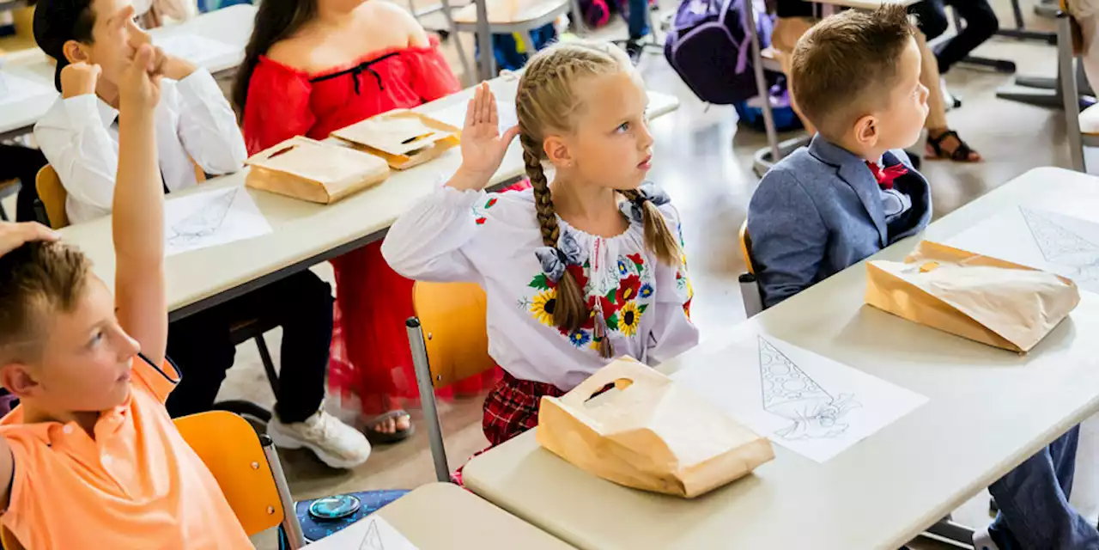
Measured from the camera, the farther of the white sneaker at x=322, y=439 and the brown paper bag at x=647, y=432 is the white sneaker.
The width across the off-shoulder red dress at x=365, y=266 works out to 0.4 m.
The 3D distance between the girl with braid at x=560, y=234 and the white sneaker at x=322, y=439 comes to 1.0 m.
